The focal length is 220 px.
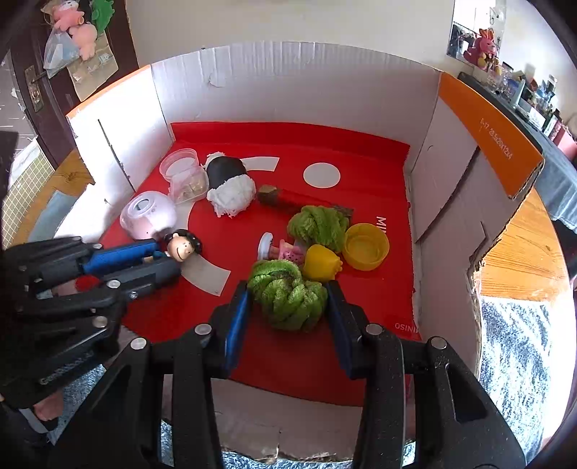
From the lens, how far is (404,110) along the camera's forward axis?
147 mm

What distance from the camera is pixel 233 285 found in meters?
0.134

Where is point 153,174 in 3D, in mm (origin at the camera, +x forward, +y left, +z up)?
(206, 144, 61)

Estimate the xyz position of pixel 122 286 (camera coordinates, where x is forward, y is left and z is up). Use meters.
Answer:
(0.090, 0.085, -0.029)

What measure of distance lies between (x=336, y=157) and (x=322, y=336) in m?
0.158

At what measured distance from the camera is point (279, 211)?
167 millimetres

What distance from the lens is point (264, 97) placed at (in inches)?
7.00

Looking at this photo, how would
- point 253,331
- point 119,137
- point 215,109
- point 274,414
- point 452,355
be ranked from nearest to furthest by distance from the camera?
point 452,355, point 274,414, point 253,331, point 119,137, point 215,109

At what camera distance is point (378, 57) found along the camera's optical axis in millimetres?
122

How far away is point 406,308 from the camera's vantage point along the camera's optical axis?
4.60 inches

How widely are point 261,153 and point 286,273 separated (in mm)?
141

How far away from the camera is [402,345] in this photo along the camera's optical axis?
0.226ft

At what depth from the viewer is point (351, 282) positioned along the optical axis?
0.430ft

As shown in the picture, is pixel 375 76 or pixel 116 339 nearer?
pixel 116 339

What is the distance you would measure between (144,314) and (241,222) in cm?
9.7

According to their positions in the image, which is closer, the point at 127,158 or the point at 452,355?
the point at 452,355

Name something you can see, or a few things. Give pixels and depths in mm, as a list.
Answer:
- green yarn ball (286,299): 101 mm
- yellow toy (321,267): 120 mm

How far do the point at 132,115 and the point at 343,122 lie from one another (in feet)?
0.675
